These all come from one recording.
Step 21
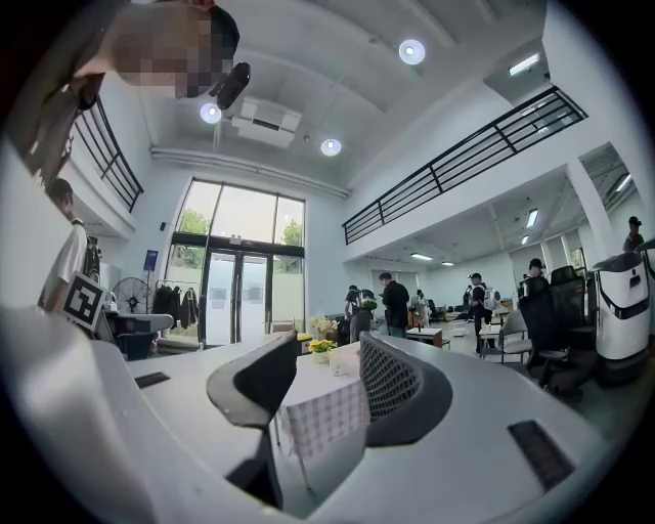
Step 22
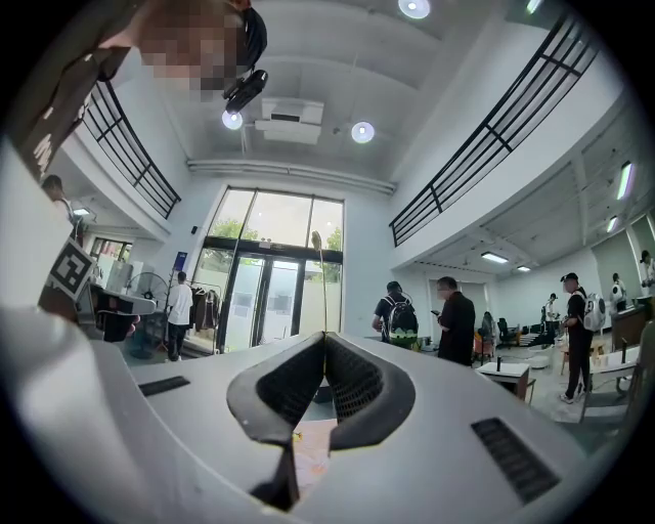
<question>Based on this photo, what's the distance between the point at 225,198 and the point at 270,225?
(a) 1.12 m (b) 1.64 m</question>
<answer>b</answer>
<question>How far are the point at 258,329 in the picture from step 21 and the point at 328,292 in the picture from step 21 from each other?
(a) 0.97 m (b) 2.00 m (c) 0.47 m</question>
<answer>b</answer>
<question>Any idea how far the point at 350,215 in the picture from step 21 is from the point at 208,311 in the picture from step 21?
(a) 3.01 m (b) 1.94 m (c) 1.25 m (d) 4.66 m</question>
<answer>d</answer>
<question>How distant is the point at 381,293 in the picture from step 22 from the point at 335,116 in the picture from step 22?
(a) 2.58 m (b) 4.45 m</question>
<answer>b</answer>
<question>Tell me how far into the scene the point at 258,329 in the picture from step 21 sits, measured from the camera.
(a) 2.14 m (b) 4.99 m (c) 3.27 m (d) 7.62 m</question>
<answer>c</answer>
